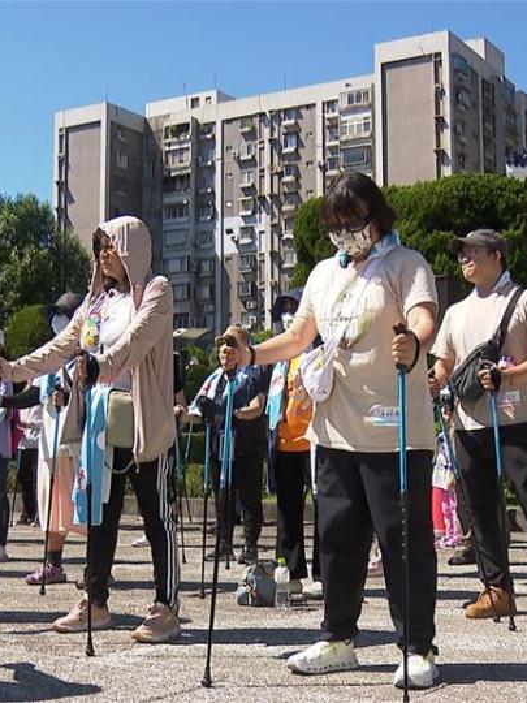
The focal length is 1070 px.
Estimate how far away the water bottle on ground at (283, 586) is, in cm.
663.3
